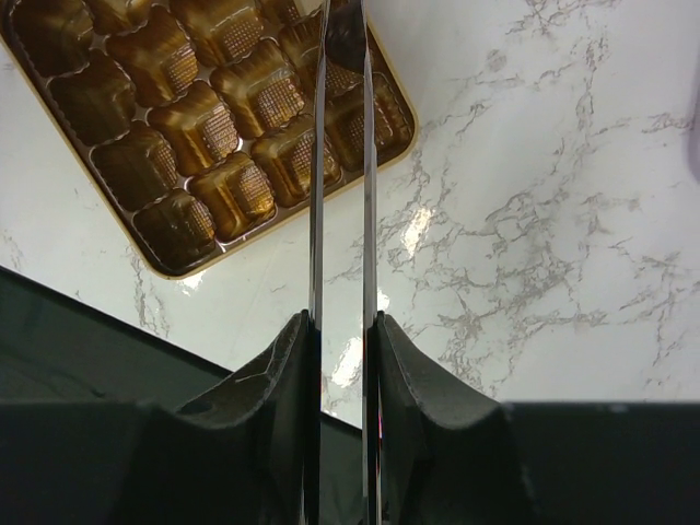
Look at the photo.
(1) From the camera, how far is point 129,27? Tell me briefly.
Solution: The distance between the lens and point 129,27 is 0.243 m.
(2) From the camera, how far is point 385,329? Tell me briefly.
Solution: The distance between the lens and point 385,329 is 0.124 m.
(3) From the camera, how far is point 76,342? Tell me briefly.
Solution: The distance between the lens and point 76,342 is 0.332 m.
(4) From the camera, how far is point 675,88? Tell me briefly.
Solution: The distance between the lens and point 675,88 is 0.268 m.
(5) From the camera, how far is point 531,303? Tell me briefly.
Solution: The distance between the lens and point 531,303 is 0.307 m.
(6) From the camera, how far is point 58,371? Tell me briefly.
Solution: The distance between the lens and point 58,371 is 0.337 m.
